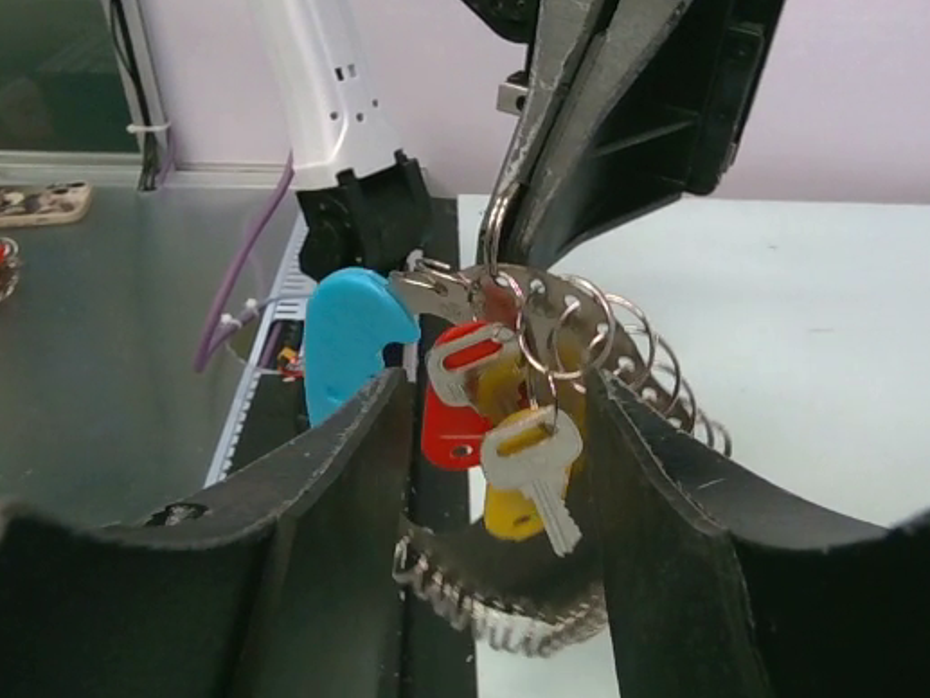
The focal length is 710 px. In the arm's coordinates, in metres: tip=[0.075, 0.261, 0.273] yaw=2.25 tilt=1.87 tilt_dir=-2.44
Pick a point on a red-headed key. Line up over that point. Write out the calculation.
Red-headed key: pixel (454, 393)
Spot straight below the gripper: (493, 413)
Offset right in the image: about -0.009 m
Offset up in the image: about 0.005 m
Image right, in the arm's axes = (cos(yaw), sin(yaw)) = (cos(2.25), sin(2.25)) = (-0.628, 0.778)
Image up, in the arm's axes = (-sin(yaw), cos(yaw)) = (-0.778, -0.628)
Move = offset right * image right + offset up * image up = -0.009 * (-0.628, 0.778) + 0.005 * (-0.778, -0.628) = (0.002, -0.010) m
Target = tip + move = (0.075, 0.261) + (0.002, -0.010) = (0.077, 0.251) m
Distance to move = sqrt(0.002^2 + (-0.010)^2) = 0.010 m
Already lined up (within 0.02 m)? 0.010 < 0.02, so yes
